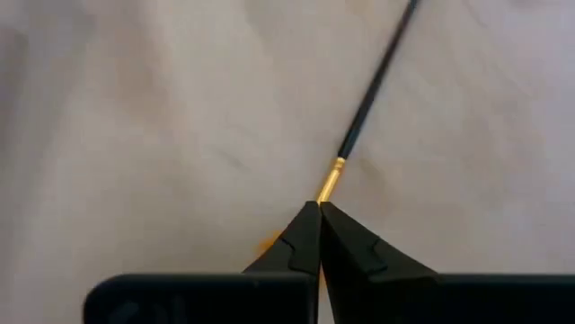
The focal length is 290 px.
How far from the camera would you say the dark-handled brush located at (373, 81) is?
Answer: 14.7 centimetres
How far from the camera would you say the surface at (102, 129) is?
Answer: 12.4 centimetres
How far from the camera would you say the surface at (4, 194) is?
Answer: 11.4 centimetres
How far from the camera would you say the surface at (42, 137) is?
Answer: 12.0 centimetres
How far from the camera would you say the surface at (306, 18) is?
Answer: 15.0 centimetres
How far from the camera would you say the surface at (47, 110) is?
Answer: 12.3 centimetres
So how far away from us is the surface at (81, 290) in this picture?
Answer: 11.0 centimetres
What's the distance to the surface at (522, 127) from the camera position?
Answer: 15.2 centimetres
